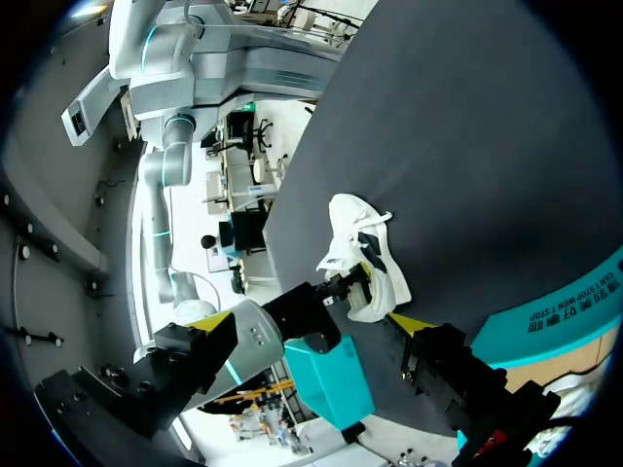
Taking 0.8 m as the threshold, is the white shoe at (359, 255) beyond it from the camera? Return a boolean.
False
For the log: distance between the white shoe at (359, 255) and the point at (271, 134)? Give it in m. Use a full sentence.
distance from the white shoe at (359, 255) to the point at (271, 134) is roughly 3.44 m
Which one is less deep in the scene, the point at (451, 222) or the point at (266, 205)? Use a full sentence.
For the point at (451, 222) versus the point at (266, 205), closer to the camera is the point at (451, 222).
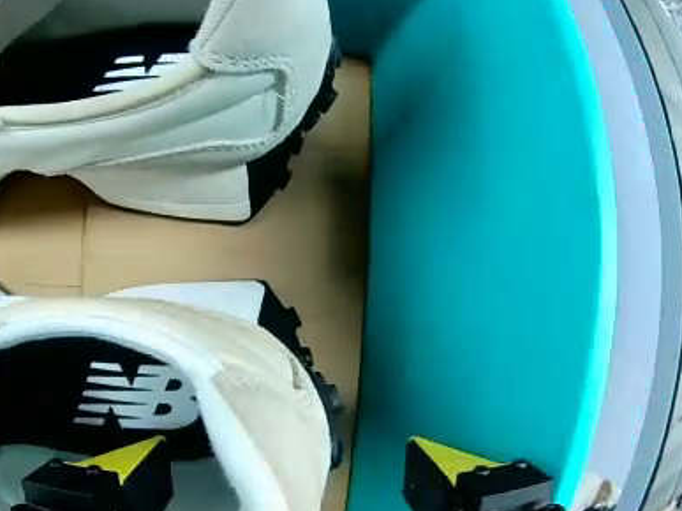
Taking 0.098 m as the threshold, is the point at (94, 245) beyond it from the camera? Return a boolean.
True
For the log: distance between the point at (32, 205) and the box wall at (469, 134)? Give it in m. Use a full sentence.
distance from the point at (32, 205) to the box wall at (469, 134) is roughly 0.20 m
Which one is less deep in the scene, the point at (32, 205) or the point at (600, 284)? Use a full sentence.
For the point at (32, 205) versus the point at (600, 284), closer to the camera is the point at (600, 284).
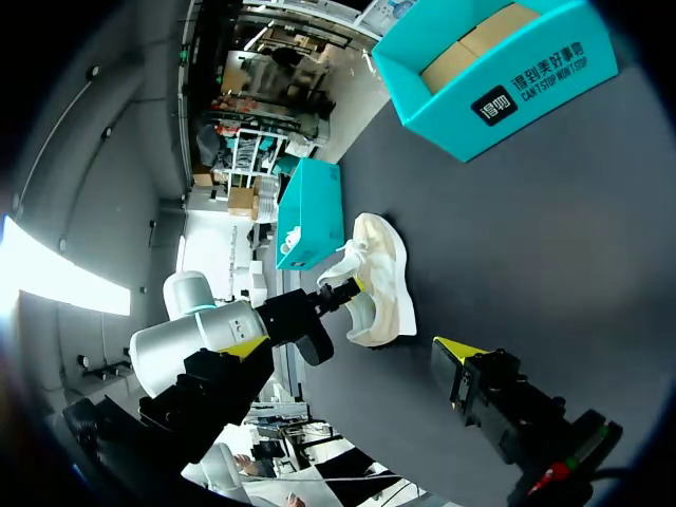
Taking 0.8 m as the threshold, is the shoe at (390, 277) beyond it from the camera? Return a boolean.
False
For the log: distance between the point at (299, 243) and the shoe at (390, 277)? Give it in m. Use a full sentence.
distance from the point at (299, 243) to the shoe at (390, 277) is roughly 0.32 m
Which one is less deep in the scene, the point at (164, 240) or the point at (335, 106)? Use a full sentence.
For the point at (164, 240) versus the point at (335, 106), closer to the camera is the point at (335, 106).
